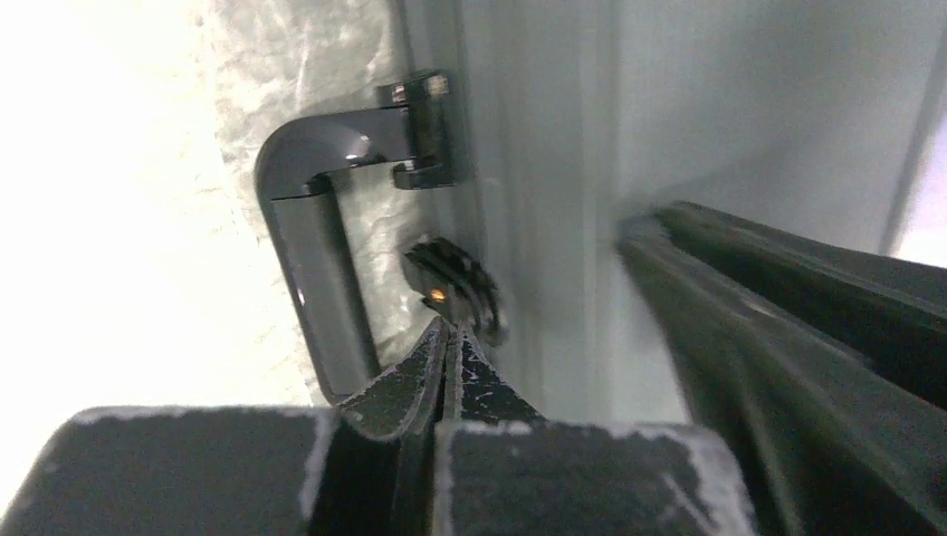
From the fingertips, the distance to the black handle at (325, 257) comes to 59 mm.
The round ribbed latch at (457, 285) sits 26 mm from the gripper's fingertips.
